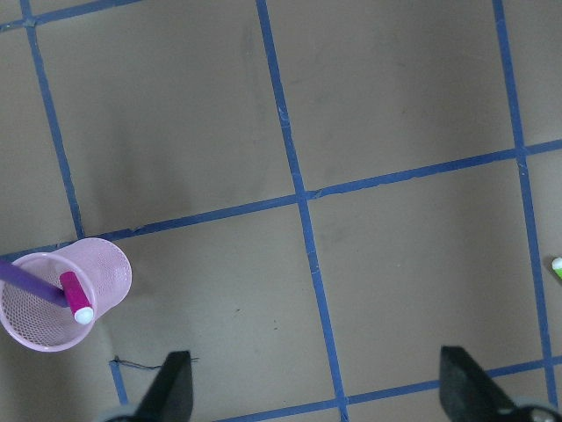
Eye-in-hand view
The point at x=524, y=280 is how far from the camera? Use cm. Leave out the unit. 44.9
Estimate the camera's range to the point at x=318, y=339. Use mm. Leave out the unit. 461
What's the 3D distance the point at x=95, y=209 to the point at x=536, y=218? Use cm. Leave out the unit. 48.1
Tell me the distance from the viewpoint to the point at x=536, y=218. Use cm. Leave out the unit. 44.1
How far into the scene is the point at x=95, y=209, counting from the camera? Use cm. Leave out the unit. 44.8
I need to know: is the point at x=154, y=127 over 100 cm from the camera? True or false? false
